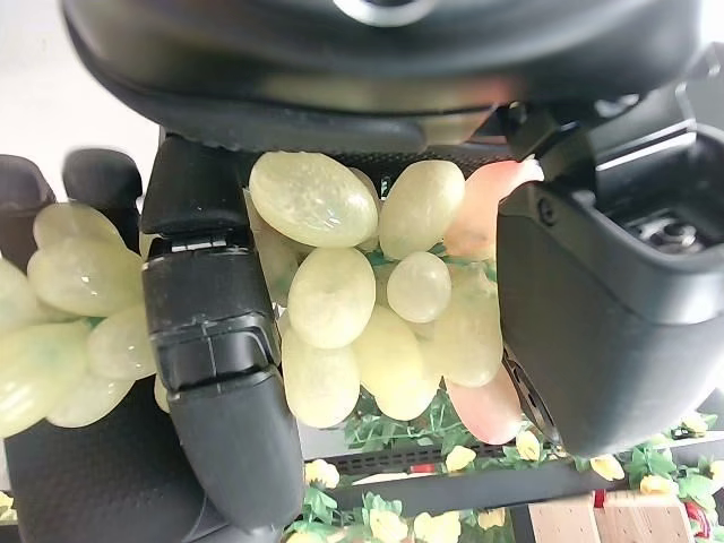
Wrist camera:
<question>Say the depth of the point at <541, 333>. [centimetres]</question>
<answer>6.7 centimetres</answer>
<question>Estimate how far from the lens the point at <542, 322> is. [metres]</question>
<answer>0.066 metres</answer>
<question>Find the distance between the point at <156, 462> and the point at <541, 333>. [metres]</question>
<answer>0.115 metres</answer>
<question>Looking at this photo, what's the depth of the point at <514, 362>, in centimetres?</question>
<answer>8.2 centimetres</answer>
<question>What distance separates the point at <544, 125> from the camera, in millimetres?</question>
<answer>53 millimetres</answer>
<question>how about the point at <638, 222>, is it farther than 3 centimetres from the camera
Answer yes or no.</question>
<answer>Yes</answer>
